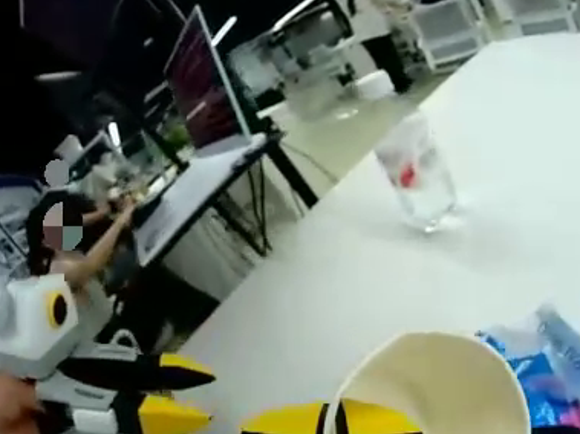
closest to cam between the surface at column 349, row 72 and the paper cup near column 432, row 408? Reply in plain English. The paper cup near column 432, row 408, by the look of it.
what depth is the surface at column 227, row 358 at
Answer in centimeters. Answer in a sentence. The surface at column 227, row 358 sits about 37.8 centimetres away.
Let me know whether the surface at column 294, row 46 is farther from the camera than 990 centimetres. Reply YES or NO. NO.
